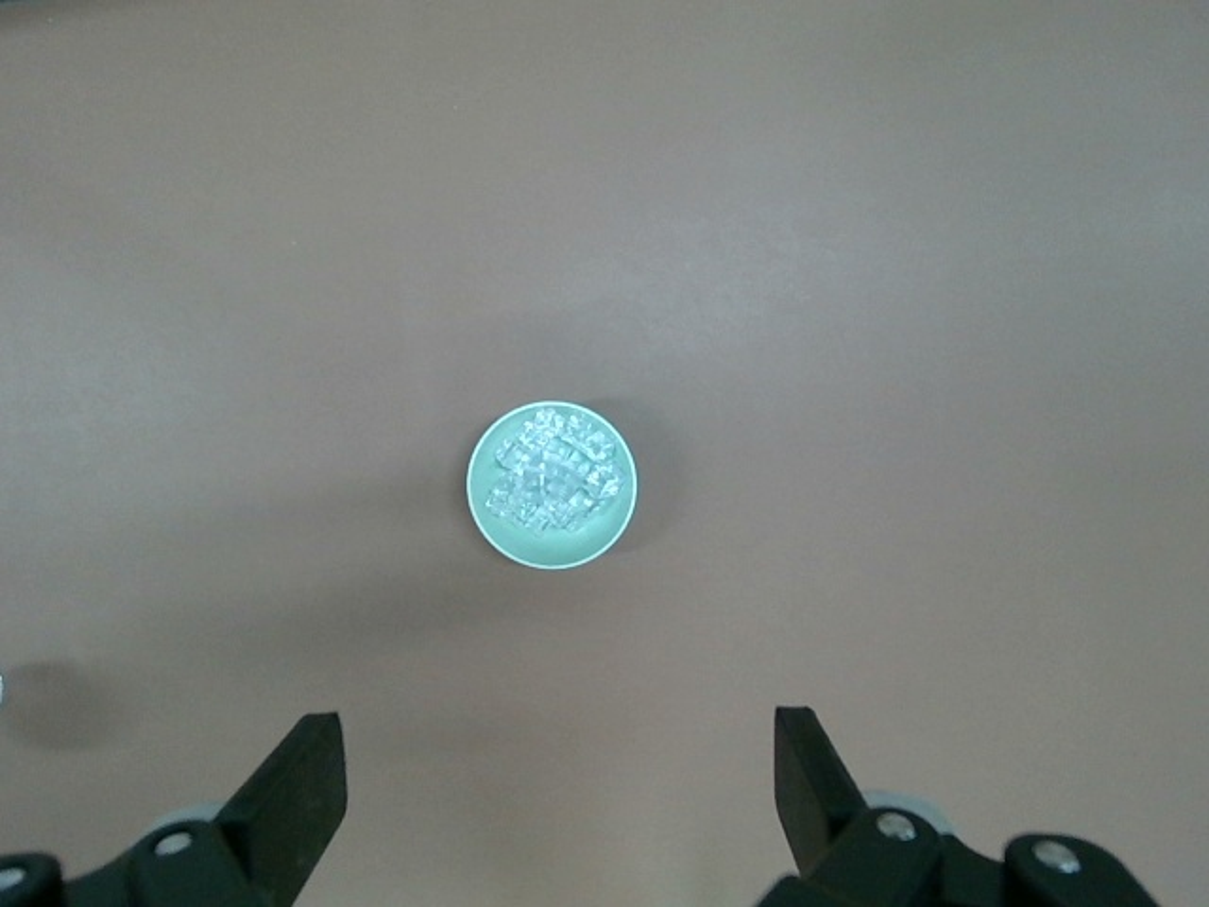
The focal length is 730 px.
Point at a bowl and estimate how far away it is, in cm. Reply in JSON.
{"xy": [554, 488], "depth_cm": 61.3}
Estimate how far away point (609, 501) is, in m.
0.612
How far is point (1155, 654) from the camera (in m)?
0.663
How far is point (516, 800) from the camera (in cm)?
67.1
